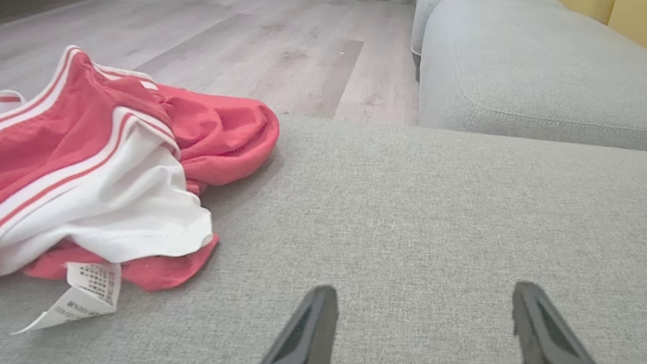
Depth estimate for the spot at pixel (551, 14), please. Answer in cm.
About 126.1 cm

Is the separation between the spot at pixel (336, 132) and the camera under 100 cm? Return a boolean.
True

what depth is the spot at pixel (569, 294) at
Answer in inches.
About 9.0 in

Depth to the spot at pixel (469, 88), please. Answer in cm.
About 72.2 cm

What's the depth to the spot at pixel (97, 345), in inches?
About 8.7 in

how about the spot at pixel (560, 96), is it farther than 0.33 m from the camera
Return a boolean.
True

